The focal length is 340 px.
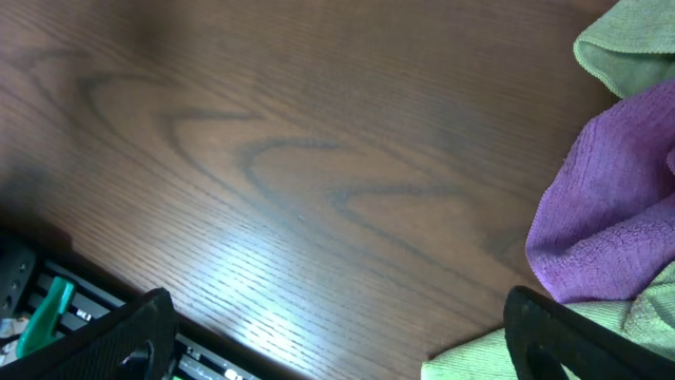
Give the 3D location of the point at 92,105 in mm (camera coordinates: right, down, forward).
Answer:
(-262, -90, 367)

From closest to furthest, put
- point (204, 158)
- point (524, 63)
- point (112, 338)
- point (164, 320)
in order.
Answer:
point (112, 338) < point (164, 320) < point (524, 63) < point (204, 158)

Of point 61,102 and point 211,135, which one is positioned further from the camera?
point 61,102

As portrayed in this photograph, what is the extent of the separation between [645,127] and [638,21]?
75 millimetres

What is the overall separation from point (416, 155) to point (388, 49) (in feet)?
0.336

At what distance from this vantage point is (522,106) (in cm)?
28.6

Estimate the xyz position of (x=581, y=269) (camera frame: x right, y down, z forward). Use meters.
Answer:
(0.171, 0.056, 0.234)

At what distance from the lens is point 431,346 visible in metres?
0.279

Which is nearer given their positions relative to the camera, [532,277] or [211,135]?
[532,277]

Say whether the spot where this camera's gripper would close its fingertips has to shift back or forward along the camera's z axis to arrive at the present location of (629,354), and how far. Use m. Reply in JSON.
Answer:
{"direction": "back", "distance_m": 0.036}

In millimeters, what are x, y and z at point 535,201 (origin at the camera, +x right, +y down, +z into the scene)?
(163, 10, 276)

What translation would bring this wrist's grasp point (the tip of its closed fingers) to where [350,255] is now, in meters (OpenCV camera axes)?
(0.014, 0.024, 0.204)

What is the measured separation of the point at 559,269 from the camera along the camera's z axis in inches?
9.48

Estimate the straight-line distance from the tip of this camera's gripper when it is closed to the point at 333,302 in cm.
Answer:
21.3

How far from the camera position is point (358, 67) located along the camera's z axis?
1.038ft

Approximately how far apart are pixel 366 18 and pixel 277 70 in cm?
9.7

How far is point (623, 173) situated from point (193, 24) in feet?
1.345

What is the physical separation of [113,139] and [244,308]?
225mm

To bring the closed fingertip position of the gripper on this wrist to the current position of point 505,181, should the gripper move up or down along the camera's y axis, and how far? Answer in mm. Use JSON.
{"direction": "up", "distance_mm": 41}

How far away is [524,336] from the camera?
0.086 m

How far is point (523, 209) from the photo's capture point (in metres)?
0.277

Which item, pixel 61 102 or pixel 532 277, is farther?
pixel 61 102

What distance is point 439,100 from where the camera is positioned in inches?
11.80

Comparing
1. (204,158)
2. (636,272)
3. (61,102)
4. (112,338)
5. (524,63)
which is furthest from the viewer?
(61,102)

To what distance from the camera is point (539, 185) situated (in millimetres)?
277

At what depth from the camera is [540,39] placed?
0.289 m

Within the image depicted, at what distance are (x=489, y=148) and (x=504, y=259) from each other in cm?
9.2
